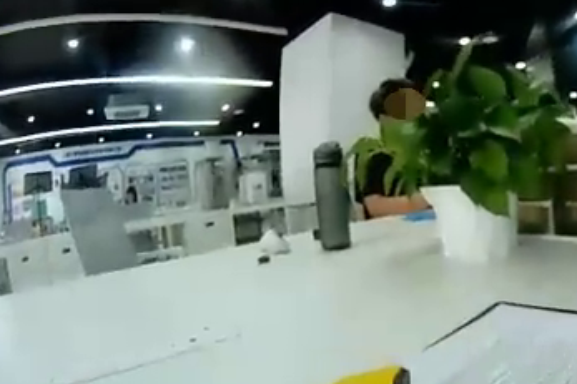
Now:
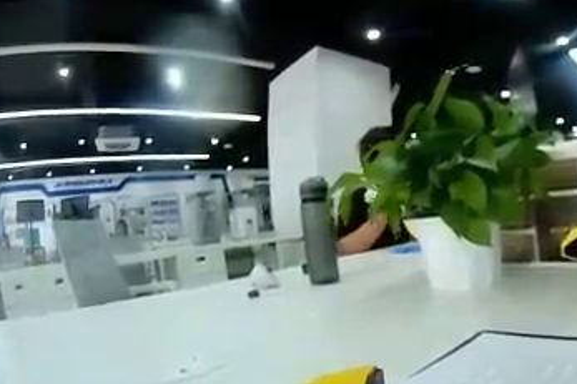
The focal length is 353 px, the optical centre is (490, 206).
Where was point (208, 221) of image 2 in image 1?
[218, 187]
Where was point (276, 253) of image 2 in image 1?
[284, 218]
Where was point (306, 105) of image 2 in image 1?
[319, 71]
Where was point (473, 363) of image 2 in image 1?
[491, 335]
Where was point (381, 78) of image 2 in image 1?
[396, 46]
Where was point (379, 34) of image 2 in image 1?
[395, 2]
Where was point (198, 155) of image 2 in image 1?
[208, 121]
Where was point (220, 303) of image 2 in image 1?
[230, 270]
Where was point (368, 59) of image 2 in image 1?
[383, 26]
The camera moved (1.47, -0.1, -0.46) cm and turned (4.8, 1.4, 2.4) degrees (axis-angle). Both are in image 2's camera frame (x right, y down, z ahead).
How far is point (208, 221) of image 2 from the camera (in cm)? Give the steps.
Match in image 1: (218, 187)
Lens distortion: too large to triangulate
Depth by eye ≈ 236.7 cm
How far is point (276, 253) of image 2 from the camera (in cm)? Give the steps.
Match in image 1: (284, 218)
Lens distortion: too large to triangulate
Depth by eye ≈ 278.4 cm
